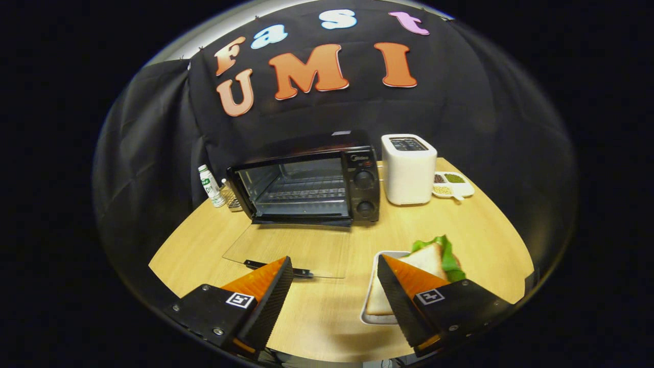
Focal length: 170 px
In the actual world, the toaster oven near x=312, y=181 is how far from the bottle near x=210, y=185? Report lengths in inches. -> Looks like 15.2 in.
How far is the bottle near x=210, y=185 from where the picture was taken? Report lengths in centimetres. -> 49.1 cm.
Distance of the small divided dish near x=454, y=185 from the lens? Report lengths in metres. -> About 0.386 m from the camera.
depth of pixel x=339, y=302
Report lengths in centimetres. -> Approximately 21.1 cm.
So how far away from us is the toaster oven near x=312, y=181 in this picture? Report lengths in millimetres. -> That's 489 mm.
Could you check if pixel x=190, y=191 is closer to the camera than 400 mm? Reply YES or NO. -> NO
